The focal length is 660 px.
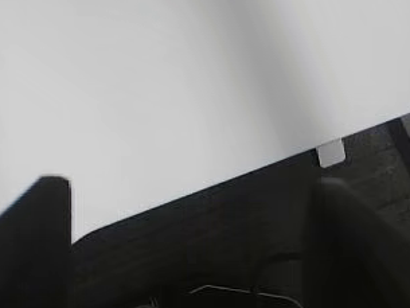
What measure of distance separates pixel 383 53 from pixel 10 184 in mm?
272

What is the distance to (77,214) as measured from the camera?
37.1 cm

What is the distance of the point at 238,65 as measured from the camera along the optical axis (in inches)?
16.83

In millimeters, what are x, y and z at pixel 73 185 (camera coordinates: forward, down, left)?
(374, 18, 74)

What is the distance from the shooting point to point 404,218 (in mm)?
1276

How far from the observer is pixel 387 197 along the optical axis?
1.27 m

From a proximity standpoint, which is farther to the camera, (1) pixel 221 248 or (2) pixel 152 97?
(1) pixel 221 248

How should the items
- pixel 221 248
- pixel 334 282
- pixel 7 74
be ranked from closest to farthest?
pixel 334 282 < pixel 7 74 < pixel 221 248

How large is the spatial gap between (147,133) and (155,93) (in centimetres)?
2.6

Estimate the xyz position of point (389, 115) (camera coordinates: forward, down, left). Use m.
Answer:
(0.459, -0.027, -0.126)

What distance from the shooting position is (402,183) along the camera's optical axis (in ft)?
4.25

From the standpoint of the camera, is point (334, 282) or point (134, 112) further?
point (134, 112)

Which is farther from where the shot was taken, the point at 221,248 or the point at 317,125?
the point at 221,248

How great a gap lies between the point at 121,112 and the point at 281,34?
0.13 meters

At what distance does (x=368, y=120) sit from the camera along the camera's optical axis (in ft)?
1.49

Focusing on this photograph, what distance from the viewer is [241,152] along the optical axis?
0.41m

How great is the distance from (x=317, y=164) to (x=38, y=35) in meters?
0.92

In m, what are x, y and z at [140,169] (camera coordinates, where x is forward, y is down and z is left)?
(0.390, 0.009, 0.038)

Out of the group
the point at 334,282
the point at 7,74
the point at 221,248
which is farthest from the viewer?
the point at 221,248

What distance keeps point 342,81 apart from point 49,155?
20.5 cm

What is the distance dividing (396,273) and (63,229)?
0.05 meters

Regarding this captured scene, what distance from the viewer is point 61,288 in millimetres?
115

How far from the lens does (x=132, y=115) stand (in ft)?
1.29
